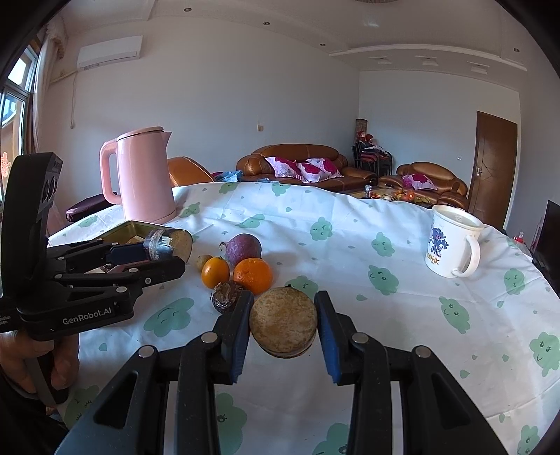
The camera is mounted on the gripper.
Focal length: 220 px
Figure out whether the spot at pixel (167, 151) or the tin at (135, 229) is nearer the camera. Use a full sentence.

In the depth comparison of the tin at (135, 229) and the spot at pixel (167, 151), the closer one is the tin at (135, 229).

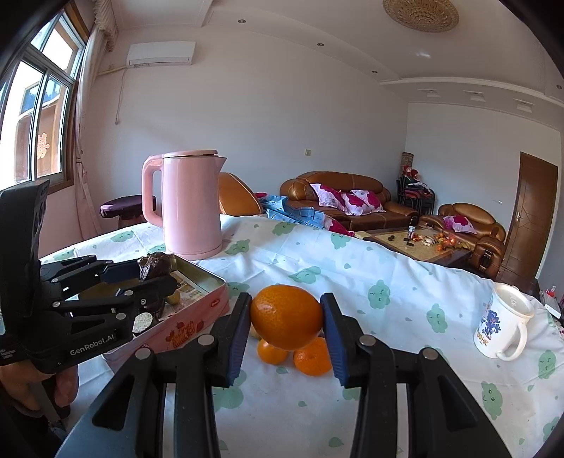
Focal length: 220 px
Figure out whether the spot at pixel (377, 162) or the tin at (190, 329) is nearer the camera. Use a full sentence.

In the depth comparison of the tin at (190, 329) and the spot at pixel (377, 162), the closer one is the tin at (190, 329).

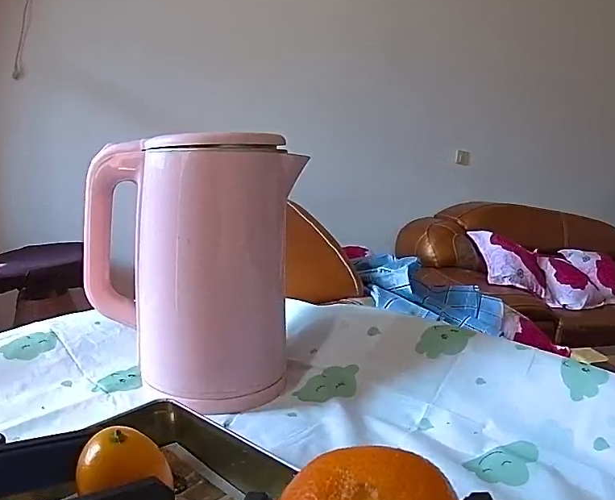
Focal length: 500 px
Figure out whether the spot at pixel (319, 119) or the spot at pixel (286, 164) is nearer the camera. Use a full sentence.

In the depth comparison of the spot at pixel (286, 164) and the spot at pixel (319, 119), the closer one is the spot at pixel (286, 164).

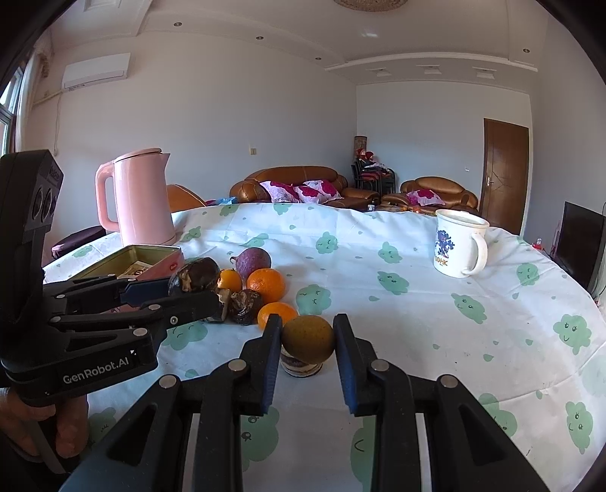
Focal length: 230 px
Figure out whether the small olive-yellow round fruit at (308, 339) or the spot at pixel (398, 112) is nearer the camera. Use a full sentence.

In the depth comparison of the spot at pixel (398, 112) and the small olive-yellow round fruit at (308, 339), the closer one is the small olive-yellow round fruit at (308, 339).

